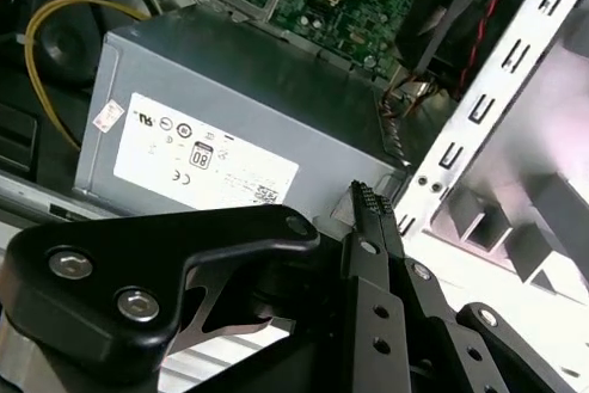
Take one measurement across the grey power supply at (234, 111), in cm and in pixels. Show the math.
Actual size ≈ 14.8 cm
Edges: (91, 109), (378, 114)
Size in pixels = √((378 − 91)² + (114 − 109)²) = 287 px
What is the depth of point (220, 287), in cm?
10.0
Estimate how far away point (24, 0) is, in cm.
31.5
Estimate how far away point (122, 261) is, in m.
0.080
